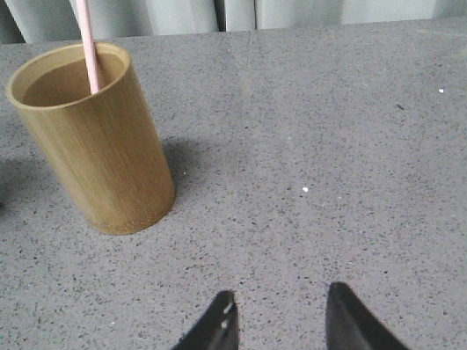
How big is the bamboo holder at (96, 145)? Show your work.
Physical span: about 14.7 cm
Opposite edges: (55, 50), (144, 228)
Span in pixels = sqrt((144 - 55)^2 + (228 - 50)^2) = 199 px
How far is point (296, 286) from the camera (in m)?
0.318
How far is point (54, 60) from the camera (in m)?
0.315
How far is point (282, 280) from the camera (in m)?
0.322
